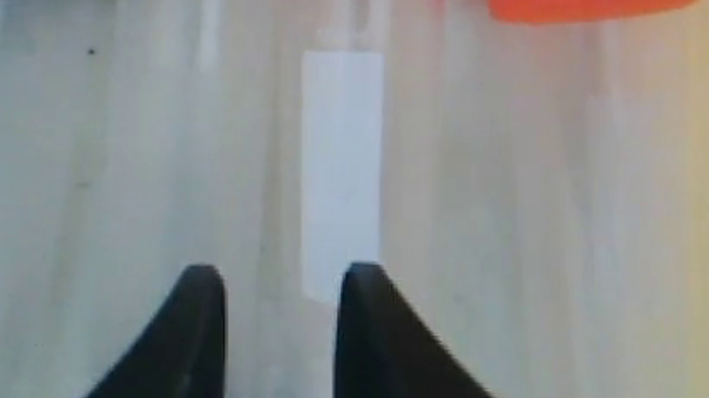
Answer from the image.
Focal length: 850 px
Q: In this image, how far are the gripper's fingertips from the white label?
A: 5.4 centimetres.
